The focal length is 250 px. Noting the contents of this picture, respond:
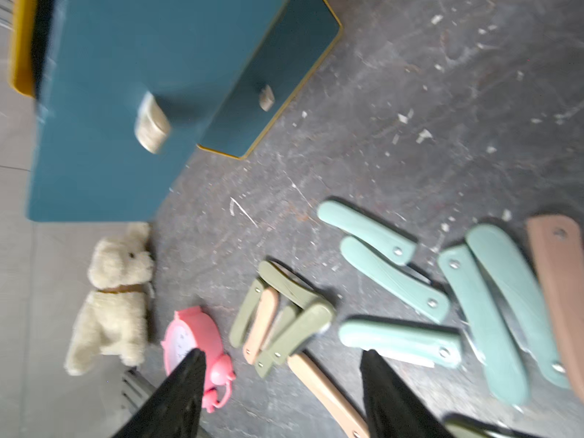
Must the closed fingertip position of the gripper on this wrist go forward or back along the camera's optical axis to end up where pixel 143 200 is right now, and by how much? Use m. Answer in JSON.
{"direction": "forward", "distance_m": 0.078}

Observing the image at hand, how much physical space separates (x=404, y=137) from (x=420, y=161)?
0.084 feet

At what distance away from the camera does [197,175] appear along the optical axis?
0.419 m

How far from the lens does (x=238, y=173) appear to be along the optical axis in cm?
35.1

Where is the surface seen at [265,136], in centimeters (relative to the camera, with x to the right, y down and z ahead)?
(-3.6, -10.1, 32.3)

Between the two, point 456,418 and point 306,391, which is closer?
point 456,418

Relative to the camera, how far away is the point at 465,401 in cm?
18.1

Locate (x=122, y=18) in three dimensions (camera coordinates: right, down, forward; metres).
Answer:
(-0.067, -0.074, 0.095)

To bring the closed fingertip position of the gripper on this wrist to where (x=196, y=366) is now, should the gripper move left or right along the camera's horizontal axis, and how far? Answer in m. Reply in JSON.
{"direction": "left", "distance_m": 0.033}

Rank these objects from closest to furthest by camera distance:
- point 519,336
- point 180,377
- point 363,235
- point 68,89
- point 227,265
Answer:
point 180,377 < point 68,89 < point 519,336 < point 363,235 < point 227,265

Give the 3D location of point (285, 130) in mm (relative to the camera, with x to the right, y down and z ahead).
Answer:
(-9, -102, 303)

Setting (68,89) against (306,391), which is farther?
(306,391)

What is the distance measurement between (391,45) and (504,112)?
11.1 cm

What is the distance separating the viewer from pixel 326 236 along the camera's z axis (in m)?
0.260

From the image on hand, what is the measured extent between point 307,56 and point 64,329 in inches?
27.26

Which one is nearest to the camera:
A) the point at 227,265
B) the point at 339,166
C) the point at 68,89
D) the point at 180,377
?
the point at 180,377

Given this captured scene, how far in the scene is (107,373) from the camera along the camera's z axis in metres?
0.574

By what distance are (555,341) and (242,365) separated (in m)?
0.311

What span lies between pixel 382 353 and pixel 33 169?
0.873 ft

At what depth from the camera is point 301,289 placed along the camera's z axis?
0.267 m

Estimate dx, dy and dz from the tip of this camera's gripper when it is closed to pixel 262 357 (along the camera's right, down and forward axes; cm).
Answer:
(-3.5, 10.9, 20.6)

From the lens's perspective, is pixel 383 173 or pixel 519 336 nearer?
pixel 519 336

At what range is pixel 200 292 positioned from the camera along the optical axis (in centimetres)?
39.8

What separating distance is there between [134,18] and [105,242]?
0.484 metres

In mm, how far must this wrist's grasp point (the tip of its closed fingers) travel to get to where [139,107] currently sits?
131

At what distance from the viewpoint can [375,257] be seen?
222mm

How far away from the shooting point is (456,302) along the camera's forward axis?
0.608 feet
